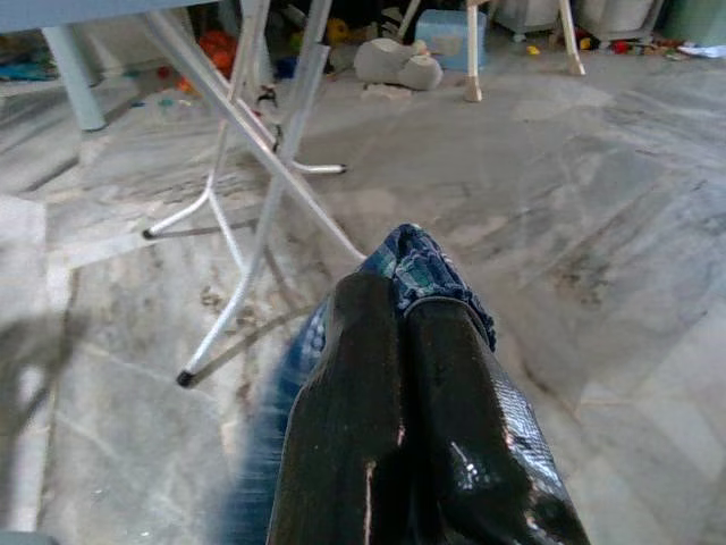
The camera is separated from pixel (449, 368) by 6.4 cm.
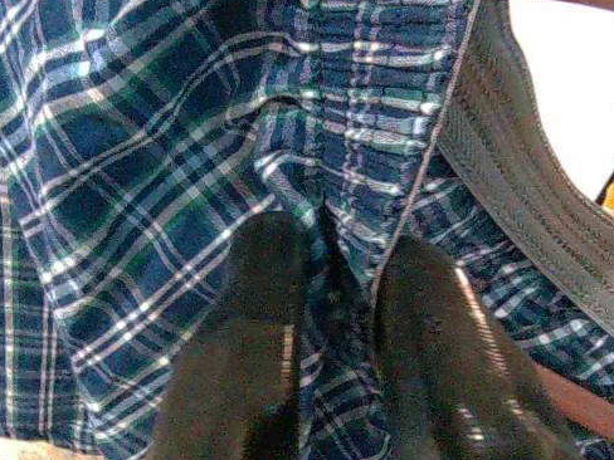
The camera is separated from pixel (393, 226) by 8.2 cm.
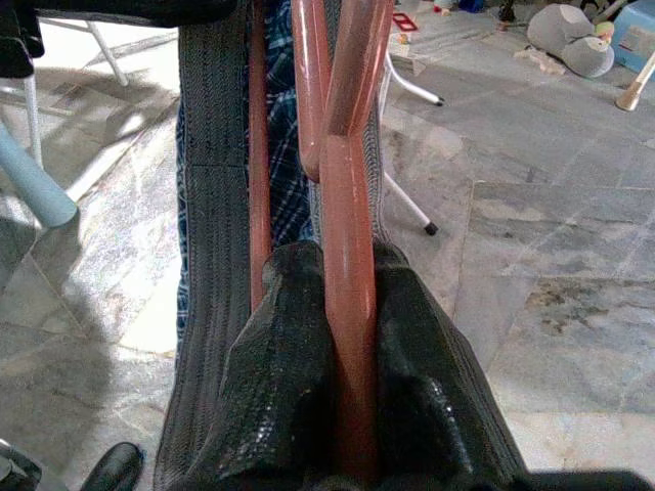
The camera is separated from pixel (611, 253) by 105.6 cm.
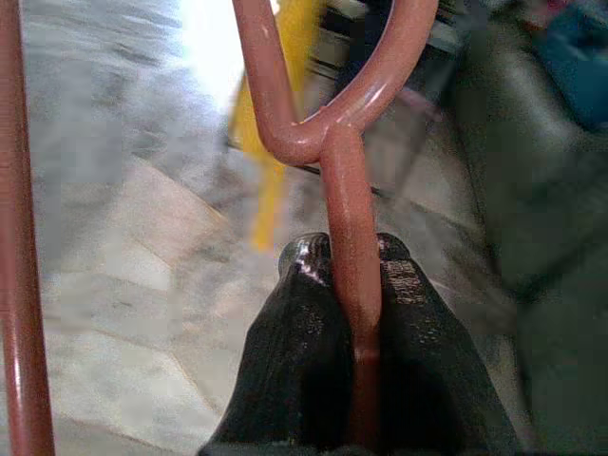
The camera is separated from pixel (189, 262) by 92.0 cm.
